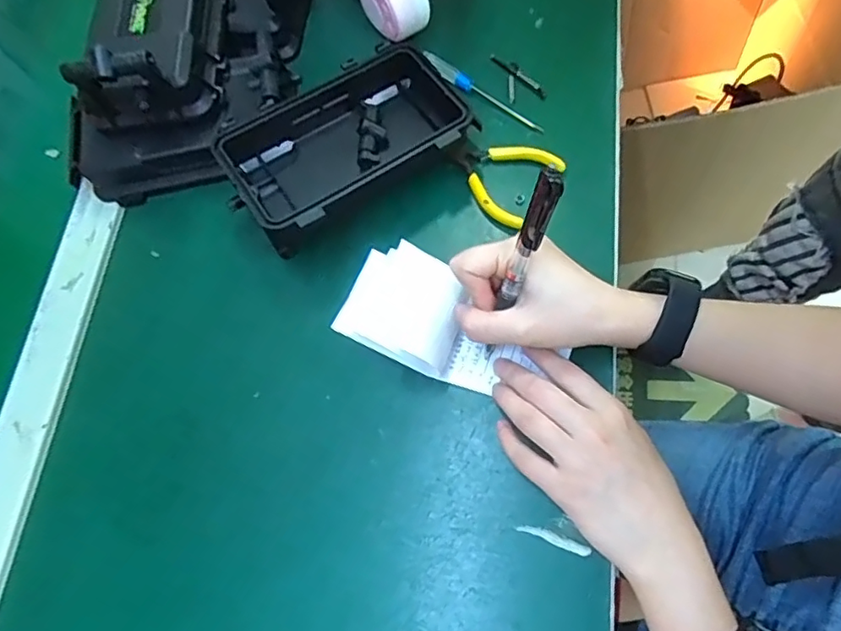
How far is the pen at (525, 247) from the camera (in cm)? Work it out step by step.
Edges: (555, 170), (504, 309)
Physical size parallel to the image plane: about 9.2 cm
Size in the image = sqrt((555 - 504)^2 + (309 - 170)^2) = 148 px
Focal length: about 580 px
Depth = focal length * physical size / size in the image = 580 * 9.2 / 148 = 36.1 cm
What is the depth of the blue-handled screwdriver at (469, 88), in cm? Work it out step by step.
Edges: (422, 52), (541, 132)
Physical size parallel to the image plane: about 12.0 cm
Size in the image = sqrt((541 - 422)^2 + (132 - 52)^2) = 143 px
Depth = focal length * physical size / size in the image = 580 * 12.0 / 143 = 48.7 cm
